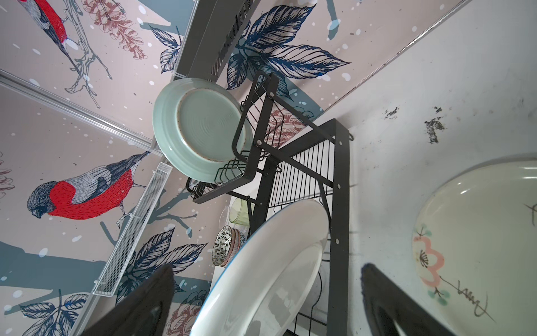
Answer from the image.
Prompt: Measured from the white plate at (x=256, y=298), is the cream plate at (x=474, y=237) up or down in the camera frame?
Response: up

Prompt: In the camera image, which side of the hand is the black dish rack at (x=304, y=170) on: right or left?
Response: right

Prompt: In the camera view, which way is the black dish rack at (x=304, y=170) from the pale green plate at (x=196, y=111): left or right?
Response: right

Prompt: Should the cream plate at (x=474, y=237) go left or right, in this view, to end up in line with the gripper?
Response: left

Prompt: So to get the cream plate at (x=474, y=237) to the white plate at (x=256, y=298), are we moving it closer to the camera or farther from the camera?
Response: closer

